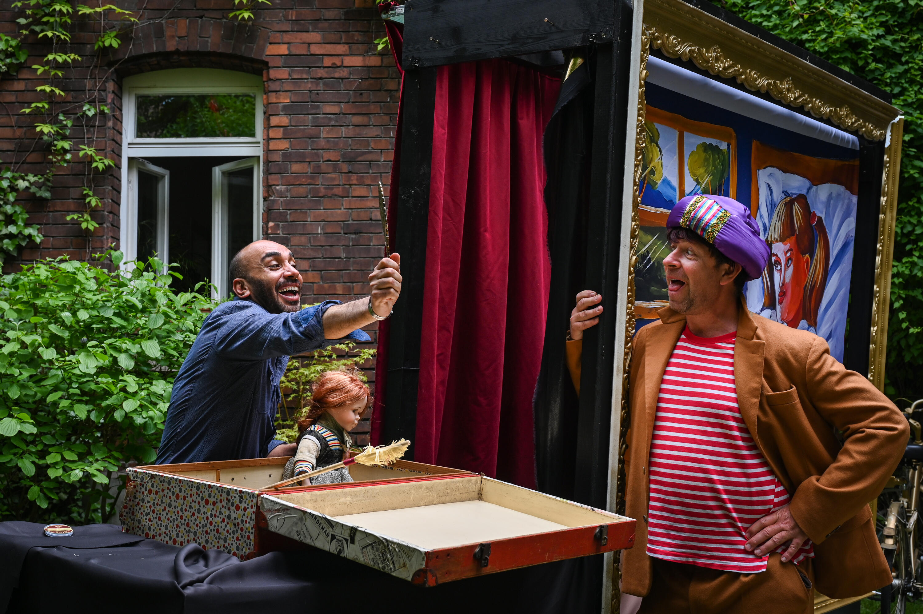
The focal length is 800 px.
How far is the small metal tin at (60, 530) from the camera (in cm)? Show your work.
Opposite edges: (43, 530), (73, 530)
True size ≈ 7.3 cm
Apparent size = 73 - 43 = 30 px
Depth = focal length × true size / apparent size = 800 × 7.3 / 30 = 194.7 cm
